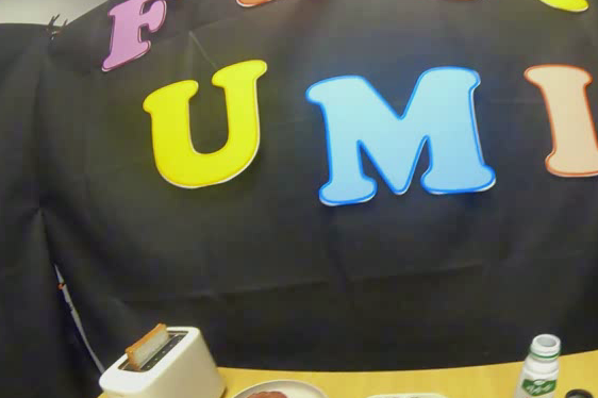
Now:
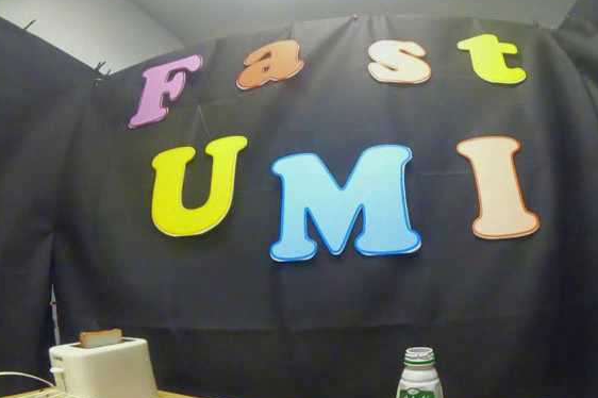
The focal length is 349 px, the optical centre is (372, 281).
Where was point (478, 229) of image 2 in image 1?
[552, 165]
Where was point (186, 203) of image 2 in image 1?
[200, 147]
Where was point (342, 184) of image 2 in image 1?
[399, 112]
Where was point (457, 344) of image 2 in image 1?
[528, 285]
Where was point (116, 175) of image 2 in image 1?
[100, 127]
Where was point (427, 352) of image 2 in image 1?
[557, 340]
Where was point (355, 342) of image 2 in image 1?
[427, 289]
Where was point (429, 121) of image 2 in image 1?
[491, 43]
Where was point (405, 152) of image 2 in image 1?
[472, 76]
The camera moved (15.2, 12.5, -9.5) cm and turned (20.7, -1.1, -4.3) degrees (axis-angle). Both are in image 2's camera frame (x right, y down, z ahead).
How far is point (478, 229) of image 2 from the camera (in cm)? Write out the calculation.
Same point in image 1: (552, 165)
Lens distortion: too large to triangulate
Depth by eye ≈ 74.5 cm
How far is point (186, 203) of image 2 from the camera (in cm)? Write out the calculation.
Same point in image 1: (200, 147)
Lens distortion: too large to triangulate
Depth by eye ≈ 79.7 cm
